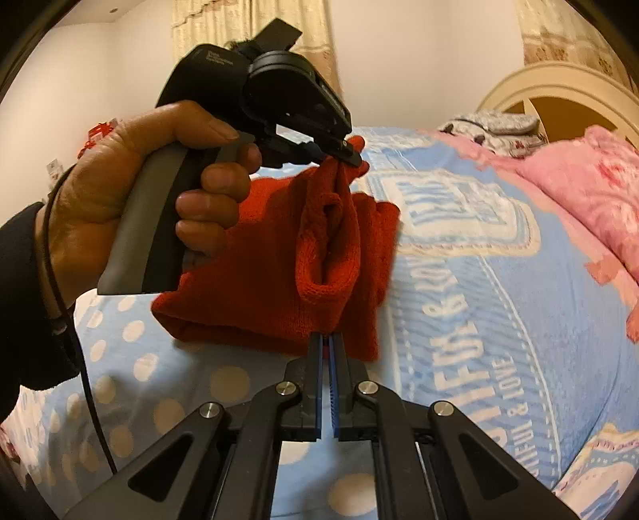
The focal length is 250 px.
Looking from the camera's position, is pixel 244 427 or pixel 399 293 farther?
pixel 399 293

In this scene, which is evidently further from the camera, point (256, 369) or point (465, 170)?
point (465, 170)

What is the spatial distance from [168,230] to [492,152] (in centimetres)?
109.6

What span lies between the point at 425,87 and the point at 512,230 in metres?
2.037

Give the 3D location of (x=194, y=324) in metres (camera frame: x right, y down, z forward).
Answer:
(-0.107, 0.040, 0.184)

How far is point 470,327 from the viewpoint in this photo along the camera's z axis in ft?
0.561

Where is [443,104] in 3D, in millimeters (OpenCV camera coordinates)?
(1051, -1487, 1545)

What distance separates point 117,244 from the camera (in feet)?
0.263

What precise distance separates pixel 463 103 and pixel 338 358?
205.4cm

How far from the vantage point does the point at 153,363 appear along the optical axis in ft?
0.544

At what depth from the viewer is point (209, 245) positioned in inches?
4.39

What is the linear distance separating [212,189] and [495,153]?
42.32 inches

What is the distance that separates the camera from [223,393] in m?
0.148

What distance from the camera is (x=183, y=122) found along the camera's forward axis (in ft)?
0.270

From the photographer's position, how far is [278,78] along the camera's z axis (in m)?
0.093

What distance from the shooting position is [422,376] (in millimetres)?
148

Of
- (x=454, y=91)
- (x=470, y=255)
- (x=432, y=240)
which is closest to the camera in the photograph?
(x=470, y=255)
